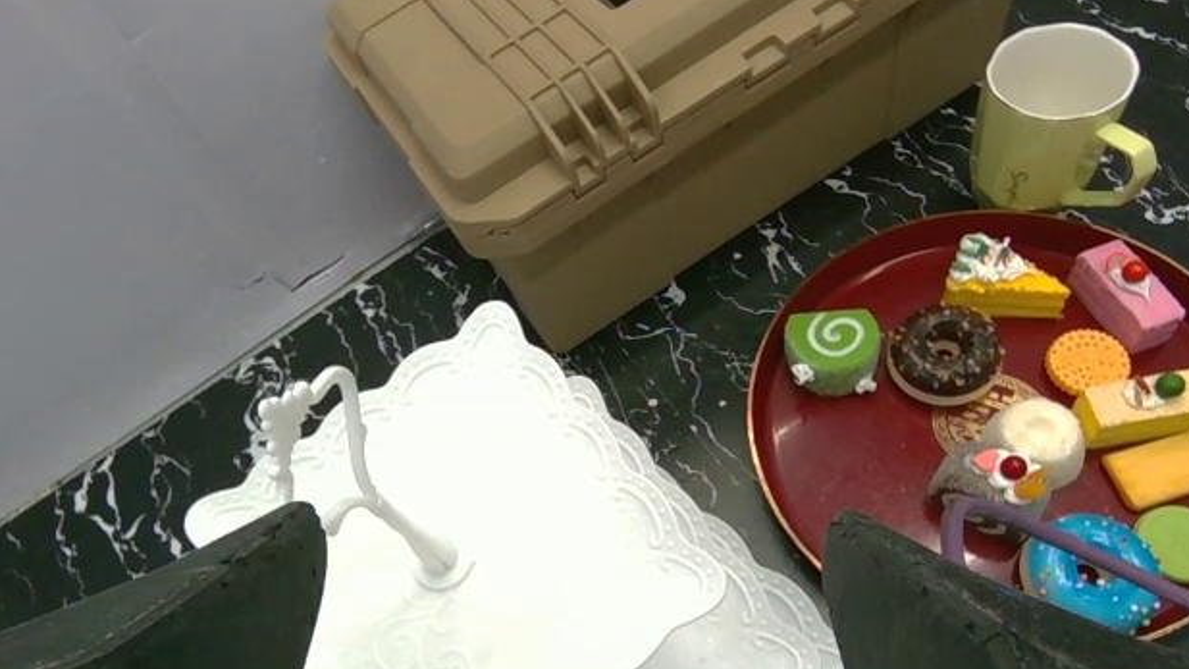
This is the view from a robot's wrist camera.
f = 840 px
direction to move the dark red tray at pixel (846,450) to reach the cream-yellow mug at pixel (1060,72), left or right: right
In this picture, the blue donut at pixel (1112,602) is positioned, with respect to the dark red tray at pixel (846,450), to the right.
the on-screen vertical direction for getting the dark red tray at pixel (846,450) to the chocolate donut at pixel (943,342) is up
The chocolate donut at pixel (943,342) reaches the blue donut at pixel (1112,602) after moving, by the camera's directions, 4.6 centimeters right, 14.6 centimeters down and 10.4 centimeters back.
